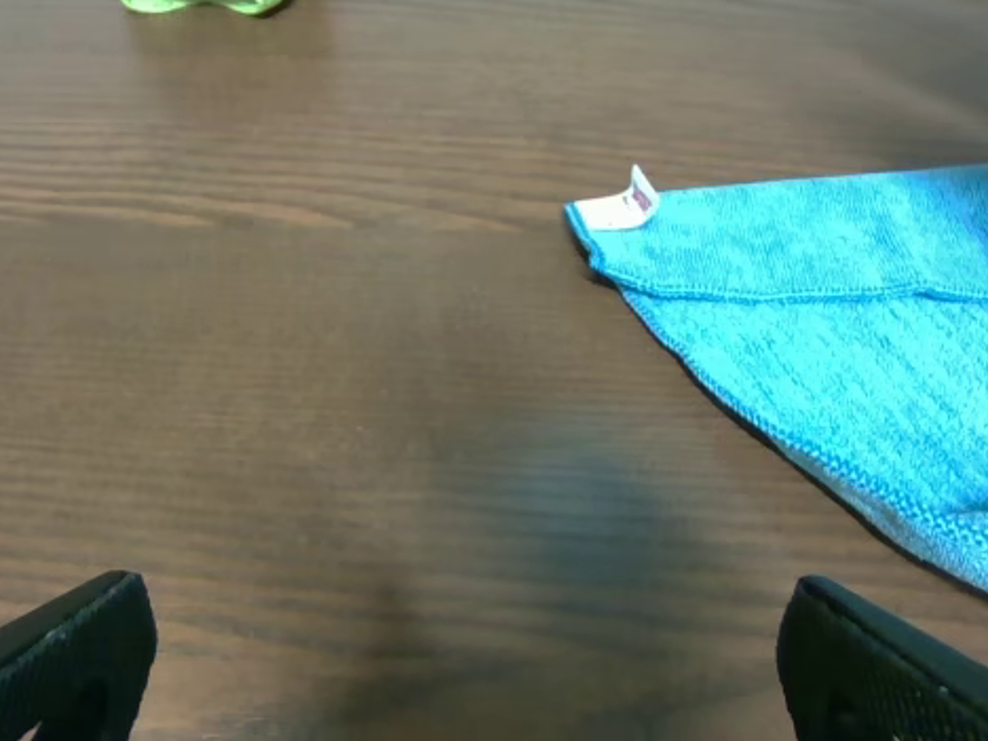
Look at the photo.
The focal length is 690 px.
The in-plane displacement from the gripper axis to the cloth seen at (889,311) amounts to 17.6 centimetres right and 2.9 centimetres down.
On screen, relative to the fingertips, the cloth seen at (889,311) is higher.
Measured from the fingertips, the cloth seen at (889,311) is 26.1 centimetres away.
